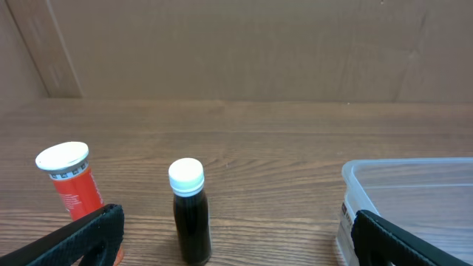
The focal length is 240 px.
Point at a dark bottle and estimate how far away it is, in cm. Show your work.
Location: (186, 169)
Opposite edges: (174, 214), (208, 209)
Size in the image = sqrt((208 - 174)^2 + (214 - 209)^2) = 34 px
Actual size: about 3.0 cm
Depth = focal length * actual size / size in the image = 240 * 3.0 / 34 = 21.2 cm
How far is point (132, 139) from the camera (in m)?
0.456
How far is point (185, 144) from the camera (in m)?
0.441
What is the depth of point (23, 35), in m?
0.554
